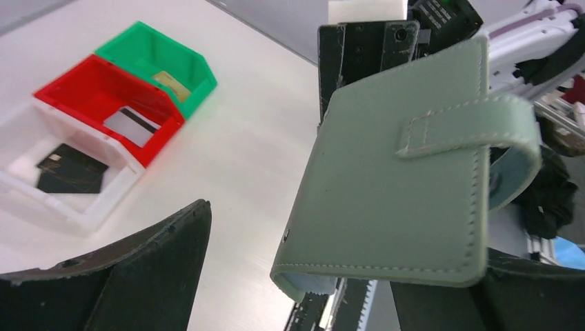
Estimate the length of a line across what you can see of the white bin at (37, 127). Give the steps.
Physical size ≈ 15.9 cm
Edge pixels: (32, 222), (81, 122)
Apparent size = √((81 - 32)² + (222 - 122)²) = 111 px
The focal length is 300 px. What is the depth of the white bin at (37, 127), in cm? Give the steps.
Distance = focal length × physical size / apparent size = 300 × 15.9 / 111 = 43.0 cm
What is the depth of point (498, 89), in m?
0.47
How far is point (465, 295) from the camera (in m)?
0.07
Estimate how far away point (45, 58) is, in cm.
55.8
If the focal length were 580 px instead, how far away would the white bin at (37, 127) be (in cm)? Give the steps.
Distance = focal length × physical size / apparent size = 580 × 15.9 / 111 = 83.1 cm
